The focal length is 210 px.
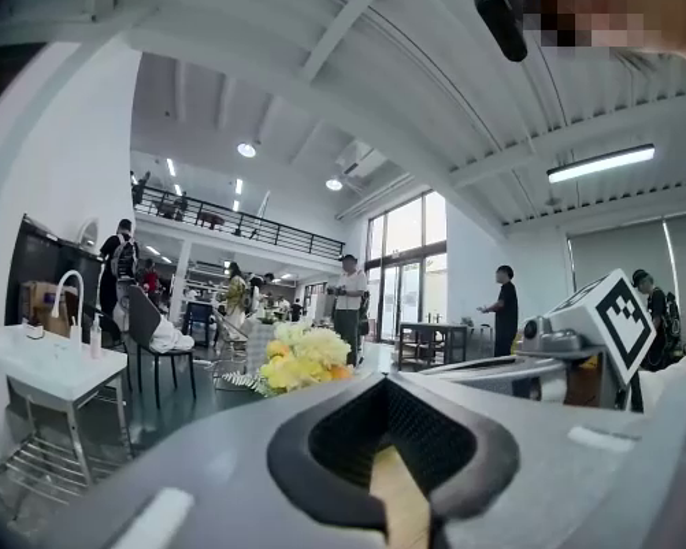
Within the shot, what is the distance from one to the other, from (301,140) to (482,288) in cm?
613.3

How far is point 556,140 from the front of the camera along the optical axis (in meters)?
1.05

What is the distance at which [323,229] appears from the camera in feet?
23.58

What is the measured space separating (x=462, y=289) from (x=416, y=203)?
3.03 meters

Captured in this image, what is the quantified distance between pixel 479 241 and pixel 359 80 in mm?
3508

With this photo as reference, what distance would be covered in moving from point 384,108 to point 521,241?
317.7 cm

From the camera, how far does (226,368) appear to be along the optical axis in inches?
91.38

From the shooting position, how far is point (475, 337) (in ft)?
10.33

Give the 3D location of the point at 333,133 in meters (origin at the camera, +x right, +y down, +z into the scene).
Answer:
(-0.367, -3.714, 4.882)

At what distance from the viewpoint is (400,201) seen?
19.503 feet

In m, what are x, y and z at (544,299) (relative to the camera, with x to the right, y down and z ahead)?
(3.140, 0.421, 2.334)

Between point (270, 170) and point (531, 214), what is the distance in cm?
700.8

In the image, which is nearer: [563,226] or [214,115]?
[563,226]

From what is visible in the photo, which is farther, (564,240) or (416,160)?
(564,240)

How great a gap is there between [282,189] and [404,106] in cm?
574.3

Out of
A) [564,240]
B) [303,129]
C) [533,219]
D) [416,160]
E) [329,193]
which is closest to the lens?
[416,160]

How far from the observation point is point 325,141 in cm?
521.9

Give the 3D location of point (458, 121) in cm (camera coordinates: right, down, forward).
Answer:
(99.2, -141.7, 142.6)

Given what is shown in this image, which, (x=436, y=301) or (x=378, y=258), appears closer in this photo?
(x=436, y=301)

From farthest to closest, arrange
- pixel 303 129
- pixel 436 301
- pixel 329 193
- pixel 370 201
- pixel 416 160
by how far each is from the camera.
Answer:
pixel 329 193
pixel 370 201
pixel 303 129
pixel 436 301
pixel 416 160

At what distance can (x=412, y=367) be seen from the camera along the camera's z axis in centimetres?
301.9

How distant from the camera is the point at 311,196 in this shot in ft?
22.63

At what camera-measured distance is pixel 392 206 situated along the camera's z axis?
20.402 ft
